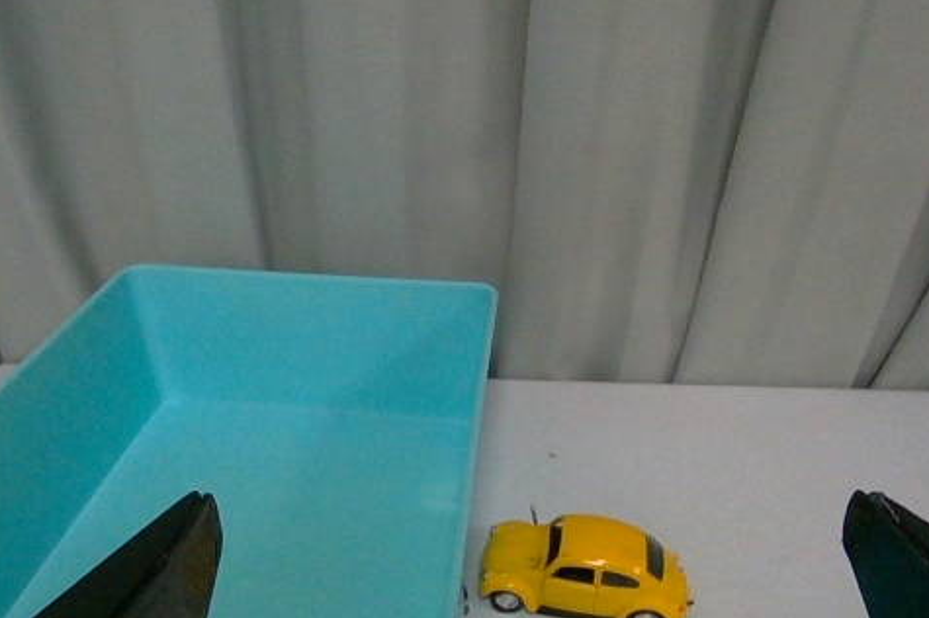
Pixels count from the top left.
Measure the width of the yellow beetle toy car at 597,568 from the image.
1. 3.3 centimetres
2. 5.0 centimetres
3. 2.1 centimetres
2.
